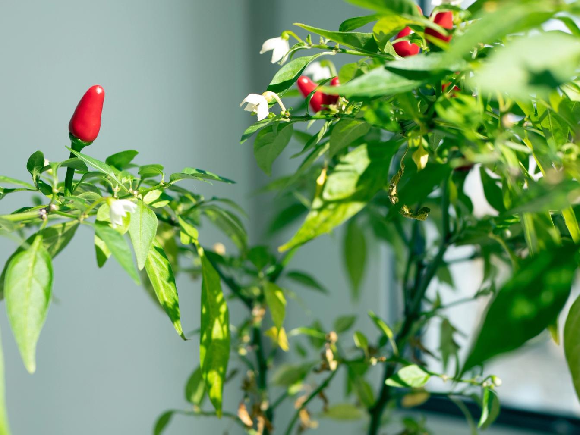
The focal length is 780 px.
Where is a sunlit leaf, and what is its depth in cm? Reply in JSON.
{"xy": [28, 297], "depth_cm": 26.5}
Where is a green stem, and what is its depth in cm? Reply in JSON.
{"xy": [70, 170], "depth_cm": 32.5}
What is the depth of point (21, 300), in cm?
26.4
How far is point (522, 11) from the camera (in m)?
0.225
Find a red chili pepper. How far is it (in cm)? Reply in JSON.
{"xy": [88, 114], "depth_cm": 32.4}
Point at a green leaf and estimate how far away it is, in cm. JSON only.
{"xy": [214, 333], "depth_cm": 33.1}
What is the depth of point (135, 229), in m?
0.291
